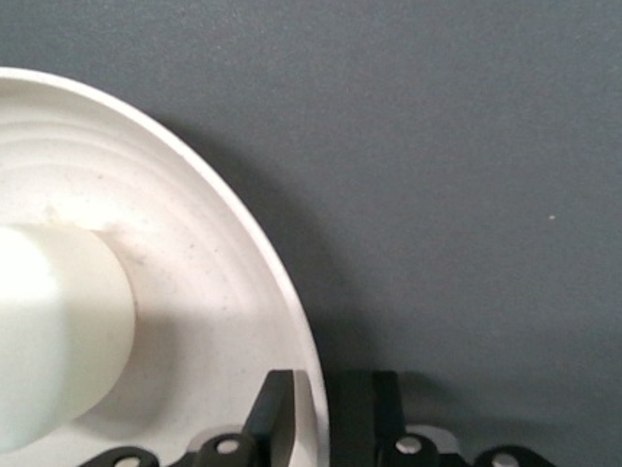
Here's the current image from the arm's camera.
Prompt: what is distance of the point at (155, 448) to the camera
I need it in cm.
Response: 19 centimeters

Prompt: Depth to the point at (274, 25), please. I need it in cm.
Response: 17 centimeters

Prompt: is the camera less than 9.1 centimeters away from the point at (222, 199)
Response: No

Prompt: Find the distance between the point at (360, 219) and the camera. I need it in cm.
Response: 17 centimeters

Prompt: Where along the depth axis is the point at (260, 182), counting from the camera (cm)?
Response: 17 centimeters

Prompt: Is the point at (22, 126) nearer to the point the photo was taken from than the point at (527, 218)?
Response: No

